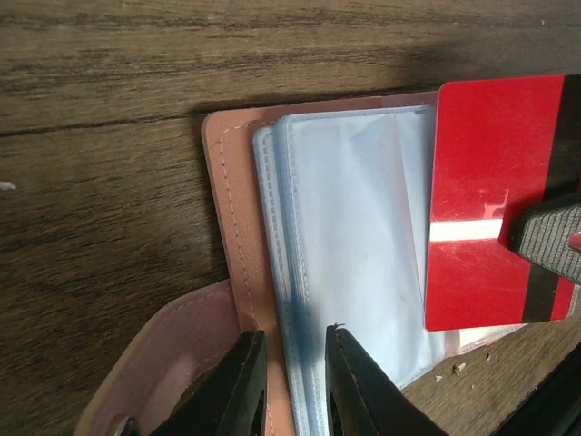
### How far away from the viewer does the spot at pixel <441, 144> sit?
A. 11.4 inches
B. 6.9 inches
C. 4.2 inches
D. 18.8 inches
C.

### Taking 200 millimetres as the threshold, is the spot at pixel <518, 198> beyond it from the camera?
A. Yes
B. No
B.

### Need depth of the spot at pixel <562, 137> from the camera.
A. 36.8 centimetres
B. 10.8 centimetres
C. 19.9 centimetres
B.

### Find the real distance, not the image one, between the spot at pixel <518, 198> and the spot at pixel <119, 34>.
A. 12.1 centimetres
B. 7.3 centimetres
A.

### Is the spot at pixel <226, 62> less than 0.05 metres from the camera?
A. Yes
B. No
B.

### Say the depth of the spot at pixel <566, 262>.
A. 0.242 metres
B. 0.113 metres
B.

